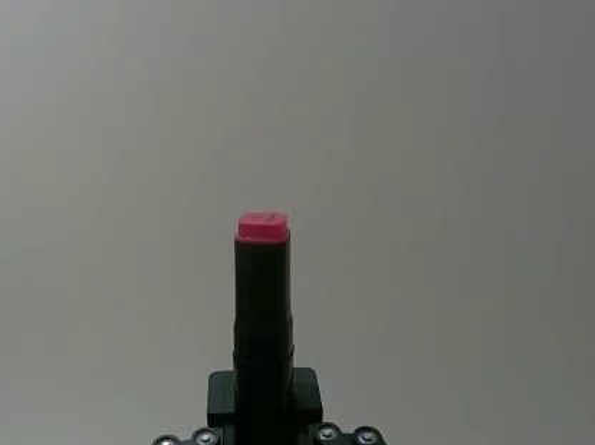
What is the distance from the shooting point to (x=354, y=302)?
355mm

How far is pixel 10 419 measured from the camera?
58.1 centimetres

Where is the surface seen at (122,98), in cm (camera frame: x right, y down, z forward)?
(-12.4, -8.9, 39.4)

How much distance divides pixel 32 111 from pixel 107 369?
0.229m

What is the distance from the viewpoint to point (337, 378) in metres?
0.377

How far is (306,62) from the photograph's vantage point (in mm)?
324

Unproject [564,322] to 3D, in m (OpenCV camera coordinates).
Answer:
(0.136, 0.051, 0.301)

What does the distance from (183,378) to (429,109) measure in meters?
0.282

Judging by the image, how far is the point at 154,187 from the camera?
40.4 cm

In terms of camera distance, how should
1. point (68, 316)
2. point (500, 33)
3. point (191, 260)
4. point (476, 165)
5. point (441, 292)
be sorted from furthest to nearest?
1. point (68, 316)
2. point (191, 260)
3. point (441, 292)
4. point (476, 165)
5. point (500, 33)

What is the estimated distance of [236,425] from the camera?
15.3cm

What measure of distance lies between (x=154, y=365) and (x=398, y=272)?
231 mm

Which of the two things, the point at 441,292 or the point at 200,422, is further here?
the point at 200,422

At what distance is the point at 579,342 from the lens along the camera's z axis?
30.1 centimetres

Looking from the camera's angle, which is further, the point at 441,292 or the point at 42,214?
the point at 42,214

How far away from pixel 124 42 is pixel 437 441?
1.085 feet

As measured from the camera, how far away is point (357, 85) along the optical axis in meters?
0.315

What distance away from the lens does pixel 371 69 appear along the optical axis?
0.308 metres

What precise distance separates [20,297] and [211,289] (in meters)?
0.226

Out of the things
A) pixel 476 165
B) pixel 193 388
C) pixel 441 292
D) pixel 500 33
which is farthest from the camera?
pixel 193 388

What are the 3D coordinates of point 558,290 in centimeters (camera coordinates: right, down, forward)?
(13.2, 3.5, 29.8)

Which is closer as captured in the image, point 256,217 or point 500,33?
point 256,217
